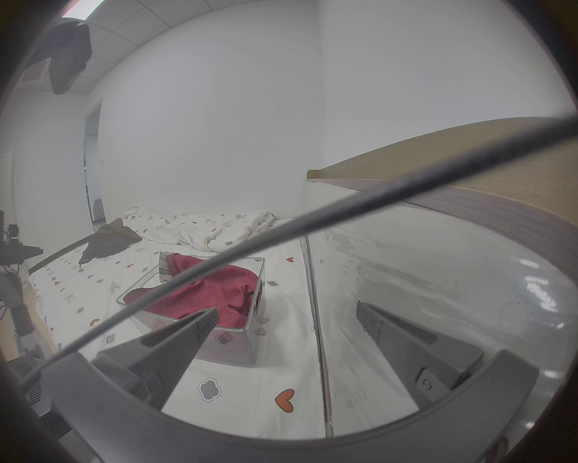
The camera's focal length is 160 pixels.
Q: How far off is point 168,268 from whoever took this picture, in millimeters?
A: About 377 millimeters from the camera.
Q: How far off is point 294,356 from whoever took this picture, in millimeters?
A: About 283 millimeters from the camera.
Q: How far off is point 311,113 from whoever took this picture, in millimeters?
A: About 1094 millimeters from the camera.
